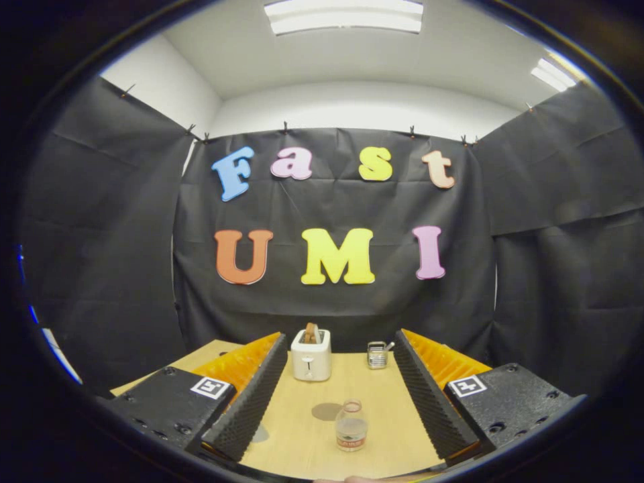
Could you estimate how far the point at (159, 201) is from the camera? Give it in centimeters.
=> Looks like 93.8cm.
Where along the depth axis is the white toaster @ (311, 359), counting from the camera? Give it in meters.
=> Roughly 0.588m from the viewpoint.
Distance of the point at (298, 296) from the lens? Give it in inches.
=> The point at (298, 296) sits about 38.4in away.
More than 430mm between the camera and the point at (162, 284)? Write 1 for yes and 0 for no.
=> 1
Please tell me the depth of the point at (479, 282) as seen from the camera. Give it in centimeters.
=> That's 93.6cm.
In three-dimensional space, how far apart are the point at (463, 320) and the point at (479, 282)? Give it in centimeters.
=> It comes to 24.8cm.
